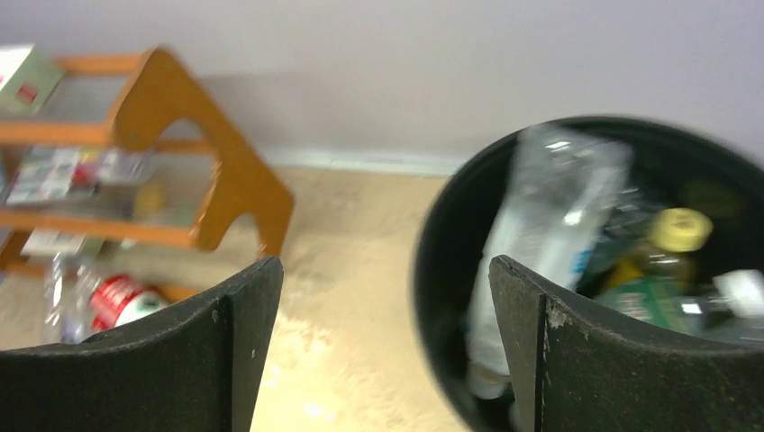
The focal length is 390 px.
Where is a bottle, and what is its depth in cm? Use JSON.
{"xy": [659, 258], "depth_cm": 28.5}
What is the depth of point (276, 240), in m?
0.567
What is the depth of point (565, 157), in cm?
23.3
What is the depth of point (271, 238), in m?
0.556
